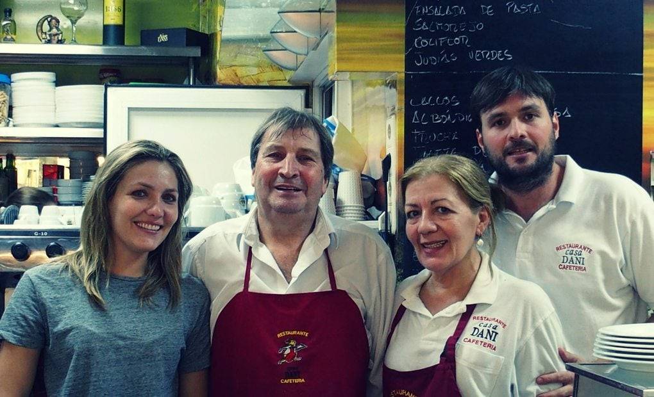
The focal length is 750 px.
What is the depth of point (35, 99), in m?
4.027
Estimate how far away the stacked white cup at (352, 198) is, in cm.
264.8
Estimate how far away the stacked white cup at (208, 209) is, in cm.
305.9
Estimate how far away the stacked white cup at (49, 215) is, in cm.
349.8
